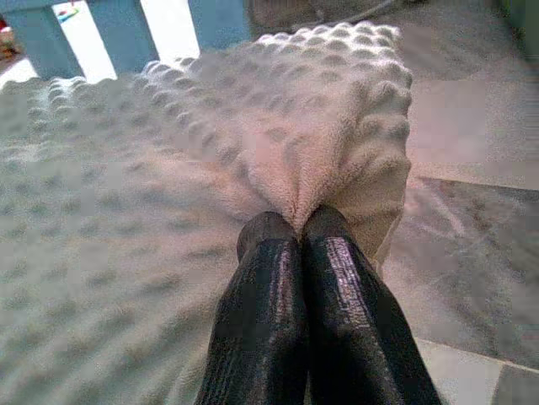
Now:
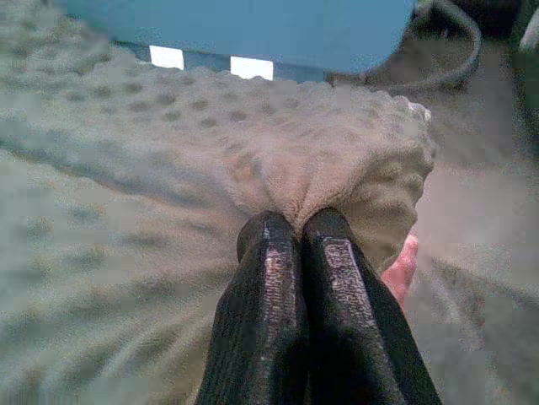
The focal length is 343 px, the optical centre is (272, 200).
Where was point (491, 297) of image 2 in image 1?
[492, 201]
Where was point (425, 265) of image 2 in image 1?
[420, 186]
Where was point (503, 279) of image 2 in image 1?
[501, 181]
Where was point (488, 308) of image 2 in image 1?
[490, 213]
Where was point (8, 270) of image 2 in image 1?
out of view
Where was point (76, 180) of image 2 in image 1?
out of view
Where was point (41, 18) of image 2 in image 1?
out of view
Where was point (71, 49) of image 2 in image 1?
out of view
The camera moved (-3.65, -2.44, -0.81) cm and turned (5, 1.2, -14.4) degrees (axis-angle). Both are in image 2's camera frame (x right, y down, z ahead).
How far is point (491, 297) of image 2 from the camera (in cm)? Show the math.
In image 1: (492, 201)
Lens distortion: small
With the camera's turn undone = (492, 201) rotated by (-5, -1.2, 14.4) degrees = (474, 284)
Shift in x = 474 - 491 = -17 px
Pixels from centre = 474 - 272 = 202 px
Depth = (focal length * move right - pixels from centre * move ahead) / shift = (343 * (-3.65) - 202 * (-0.81)) / (-17) = (-1251.95 - (-163.62)) / (-17) = -1088.33 / (-17) = 64.0 cm
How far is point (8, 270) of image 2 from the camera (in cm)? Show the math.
In image 1: out of view, so can't triangulate
Depth ~ 10.6 cm
